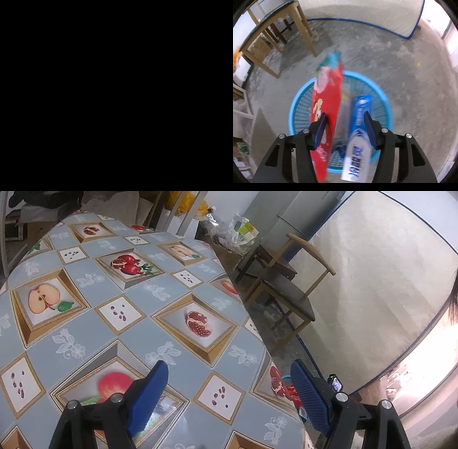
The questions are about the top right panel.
<question>distance camera the red snack wrapper at [327, 101]</question>
<answer>Roughly 110mm</answer>
<question>Is it the blue basket at [299, 107] or the spot at [360, 38] that's farther from the camera?</question>
<answer>The spot at [360, 38]</answer>
<question>Please estimate how far the blue basket at [299, 107] lies from the spot at [371, 123].</question>
<answer>Roughly 193mm</answer>
<question>Length of the straight line joining the red snack wrapper at [327, 101] and the blue-and-white packet at [359, 127]?</question>
<answer>Roughly 93mm</answer>
<question>Say the depth of the blue-and-white packet at [359, 127].</question>
<answer>Roughly 162mm</answer>
